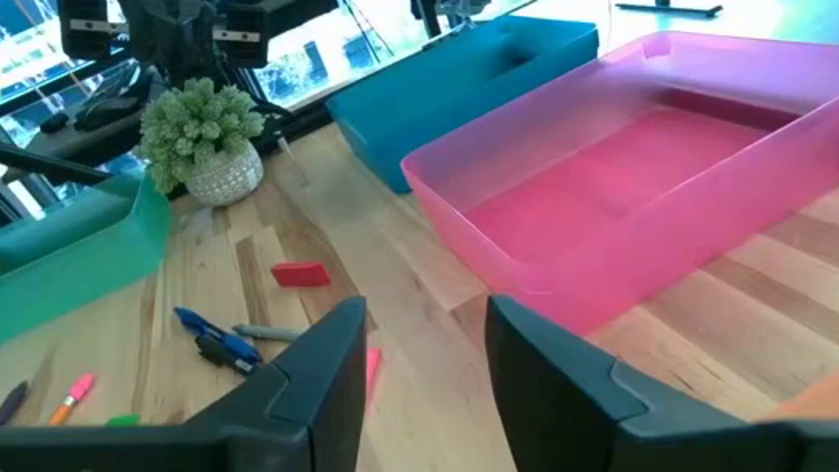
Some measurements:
Prompt: On which side of the gripper's jaws does the pink eraser at (79,389) appear in the photo, left or right?
A. left B. right
Response: A. left

Prompt: Locate the red eraser at (293,274) first; is the pink eraser at (79,389) on its left or right side in the image?
A. left B. right
Response: A. left

Prompt: Is 0.4 m forward too short, in the sense that the gripper's fingertips would stop short of the pink eraser at (79,389)?
A. Yes B. No
Response: B. No

Prompt: With the pink eraser at (79,389) as the fixed target, is the red eraser at (293,274) moved down or up in the image?
A. up B. down
Response: B. down

Prompt: Would a 0.12 m forward shift leave the gripper's fingertips beyond the red eraser at (293,274)?
A. No B. Yes
Response: A. No

